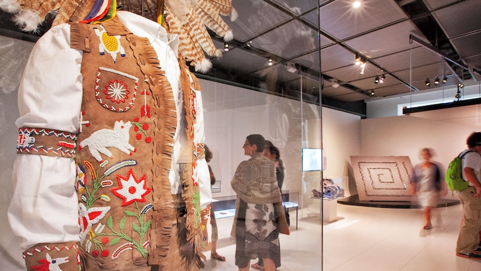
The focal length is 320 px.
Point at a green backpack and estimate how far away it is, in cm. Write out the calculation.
Pixel: (456, 174)
Edge pixels: (454, 190), (459, 153)
Size in the image = √((459 - 454)² + (190 - 153)²) = 37 px
Real size ≈ 52.7 cm
Distance from the camera = focal length · real size / size in the image = 320 · 52.7 / 37 = 455.8 cm
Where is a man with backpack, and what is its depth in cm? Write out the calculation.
Pixel: (472, 196)
Edge pixels: (469, 257), (477, 131)
Size in the image = √((477 - 469)² + (257 - 131)²) = 126 px
Real size ≈ 169.9 cm
Distance from the camera = focal length · real size / size in the image = 320 · 169.9 / 126 = 431.5 cm
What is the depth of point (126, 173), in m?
1.567
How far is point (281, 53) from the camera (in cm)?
245.2
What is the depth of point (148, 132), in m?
1.623
